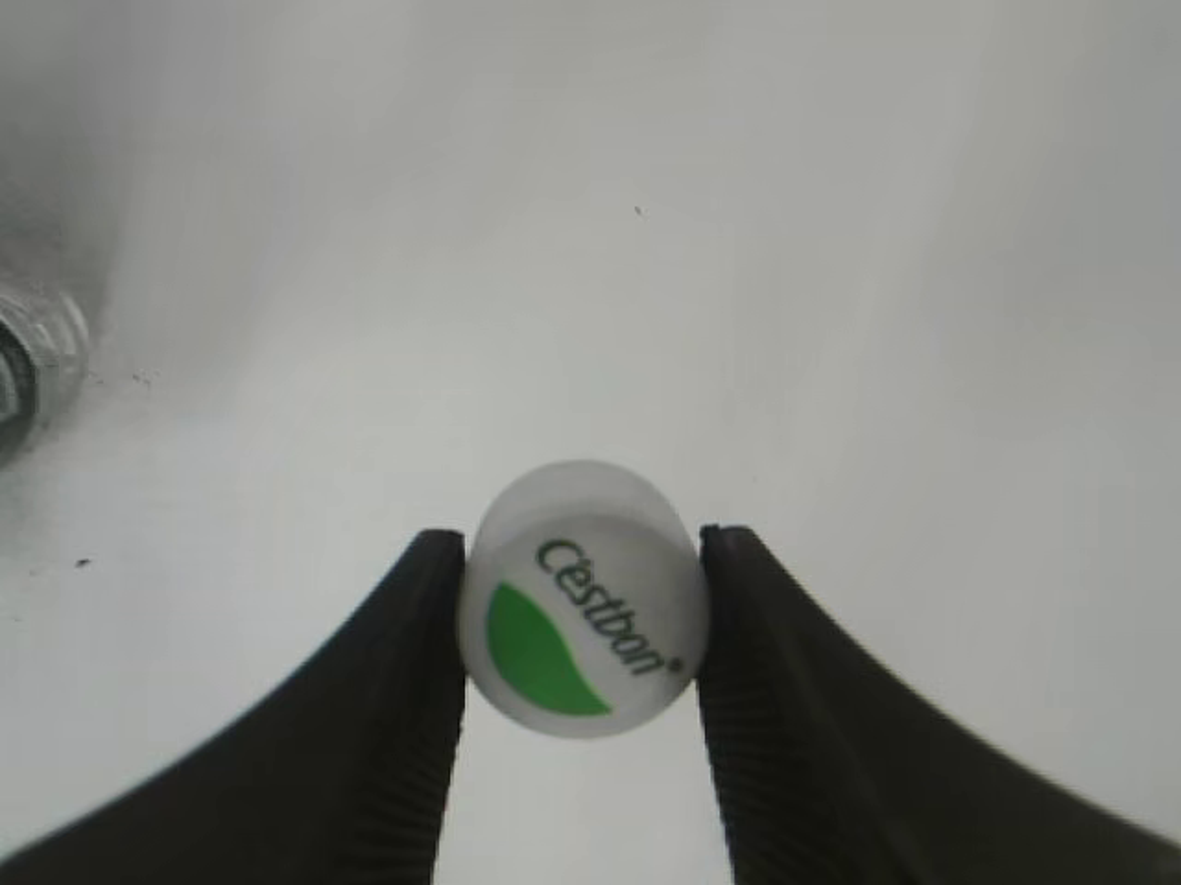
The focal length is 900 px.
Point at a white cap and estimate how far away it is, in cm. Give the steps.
Location: (584, 622)
Endpoints: (462, 600), (707, 600)
Span in the image = 707 - 462 = 245 px
True span ≈ 2.8 cm
Depth = focal length × true span / span in the image = 900 × 2.8 / 245 = 10.3 cm
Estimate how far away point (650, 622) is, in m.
0.102
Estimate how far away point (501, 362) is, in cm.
26.3
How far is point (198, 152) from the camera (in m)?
0.242
